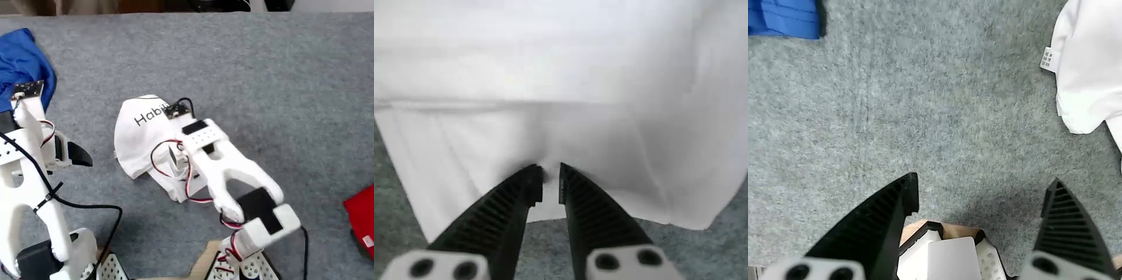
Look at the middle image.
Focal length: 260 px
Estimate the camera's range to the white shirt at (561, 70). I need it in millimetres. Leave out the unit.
103
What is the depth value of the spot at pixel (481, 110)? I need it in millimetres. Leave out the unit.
113
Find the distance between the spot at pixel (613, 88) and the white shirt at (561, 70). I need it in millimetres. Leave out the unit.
22
